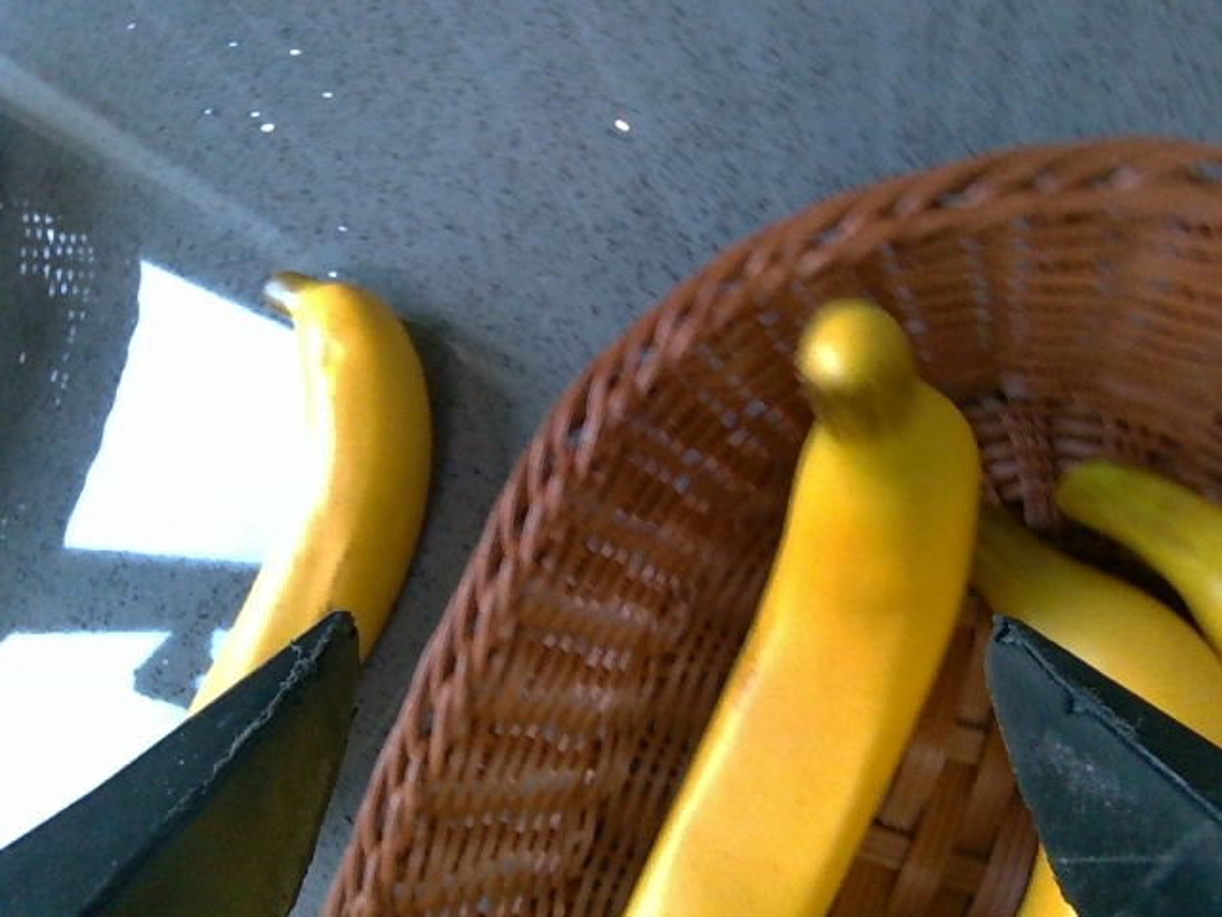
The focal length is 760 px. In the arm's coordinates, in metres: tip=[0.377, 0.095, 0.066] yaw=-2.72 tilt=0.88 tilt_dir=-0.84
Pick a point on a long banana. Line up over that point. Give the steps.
Long banana: at (1152, 514)
Where the gripper would land: (752, 664)
Gap right in the image ≈ 0.079 m
Gap up in the image ≈ 0.029 m
Image right, in the arm's axes = (cos(yaw), sin(yaw)) = (cos(-2.72), sin(-2.72)) = (-0.912, -0.409)
Image up, in the arm's axes = (-sin(yaw), cos(yaw)) = (0.409, -0.912)
Move = gap right × image right + gap up × image up = 0.079 × (-0.912, -0.409) + 0.029 × (0.409, -0.912) = (-0.060, -0.059) m
Target = tip + move = (0.377, 0.095) + (-0.060, -0.059) = (0.317, 0.036) m
Distance to move = √((-0.060)² + (-0.059)²) = 0.084 m
Already lined up (within 0.02 m)? 0.084 ≥ 0.02, so no
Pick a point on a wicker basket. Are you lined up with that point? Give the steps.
Wicker basket: at (1051, 276)
Where the gripper would land: (752, 664)
Gap right in the image ≈ 0.064 m
Gap up in the image ≈ 0.075 m
Image right, in the arm's axes = (cos(yaw), sin(yaw)) = (cos(-2.72), sin(-2.72)) = (-0.912, -0.409)
Image up, in the arm's axes = (-sin(yaw), cos(yaw)) = (0.409, -0.912)
Move = gap right × image right + gap up × image up = 0.064 × (-0.912, -0.409) + 0.075 × (0.409, -0.912) = (-0.028, -0.095) m
Target = tip + move = (0.377, 0.095) + (-0.028, -0.095) = (0.349, 0.000) m
Distance to move = √((-0.028)² + (-0.095)²) = 0.099 m
Lined up (within 0.02 m)? 0.099 ≥ 0.02, so no
